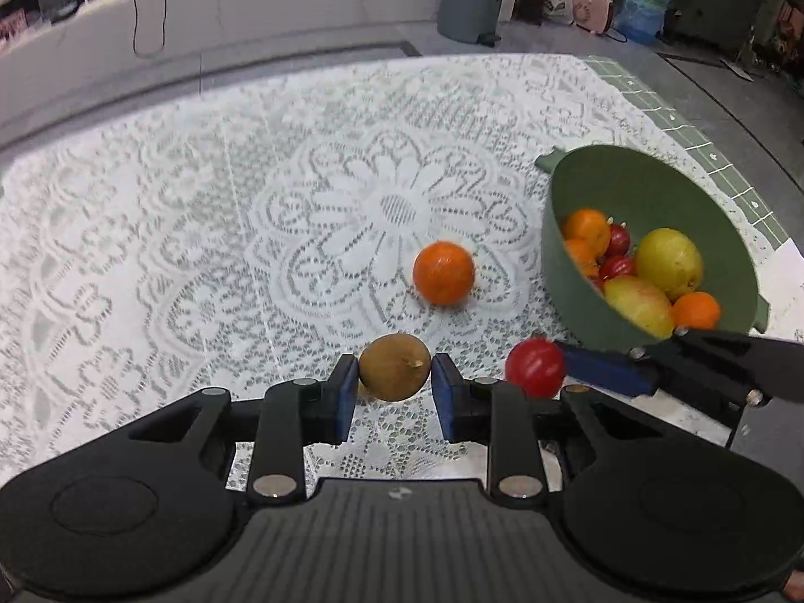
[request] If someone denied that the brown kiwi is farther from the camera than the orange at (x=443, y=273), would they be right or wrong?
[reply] right
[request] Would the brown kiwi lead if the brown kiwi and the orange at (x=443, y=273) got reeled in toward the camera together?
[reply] yes
